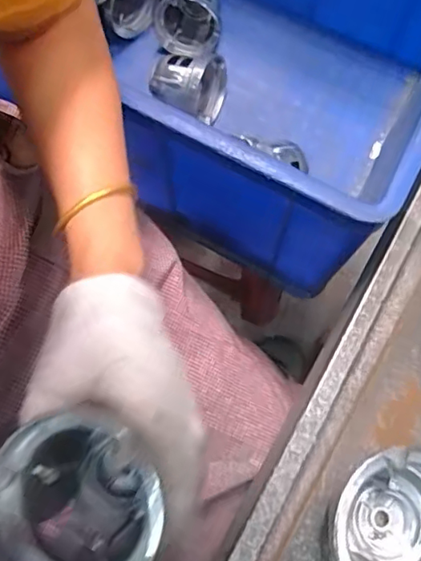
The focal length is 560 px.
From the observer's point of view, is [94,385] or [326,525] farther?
[326,525]

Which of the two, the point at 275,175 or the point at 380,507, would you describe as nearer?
the point at 380,507

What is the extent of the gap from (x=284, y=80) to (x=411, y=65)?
0.614 feet

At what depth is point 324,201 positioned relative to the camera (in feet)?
1.380

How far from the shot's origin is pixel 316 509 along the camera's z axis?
1.260 feet

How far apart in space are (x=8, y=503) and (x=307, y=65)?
676 millimetres

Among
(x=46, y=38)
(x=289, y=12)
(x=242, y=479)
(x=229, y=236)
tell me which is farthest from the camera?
(x=289, y=12)

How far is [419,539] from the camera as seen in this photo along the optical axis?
363mm

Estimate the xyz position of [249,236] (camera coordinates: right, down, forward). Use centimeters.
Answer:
(4.3, -4.9, 61.1)

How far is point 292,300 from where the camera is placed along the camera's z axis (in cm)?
109.5

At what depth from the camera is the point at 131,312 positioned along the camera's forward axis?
0.337m

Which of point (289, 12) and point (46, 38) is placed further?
point (289, 12)

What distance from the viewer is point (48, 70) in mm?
353

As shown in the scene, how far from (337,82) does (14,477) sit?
669mm

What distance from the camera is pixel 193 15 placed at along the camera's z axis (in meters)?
0.766

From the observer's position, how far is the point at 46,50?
1.158ft

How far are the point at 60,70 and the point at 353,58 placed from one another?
22.00 inches

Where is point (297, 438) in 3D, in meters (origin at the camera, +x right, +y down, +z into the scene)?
(0.068, 0.121, 0.448)

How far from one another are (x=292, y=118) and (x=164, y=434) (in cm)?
58.7

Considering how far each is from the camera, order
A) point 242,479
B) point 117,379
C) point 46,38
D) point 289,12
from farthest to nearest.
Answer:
1. point 289,12
2. point 242,479
3. point 46,38
4. point 117,379

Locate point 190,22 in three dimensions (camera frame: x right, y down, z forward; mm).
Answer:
(-29, -369, 772)

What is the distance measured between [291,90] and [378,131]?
13.5 centimetres

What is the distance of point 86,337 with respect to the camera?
0.321 meters
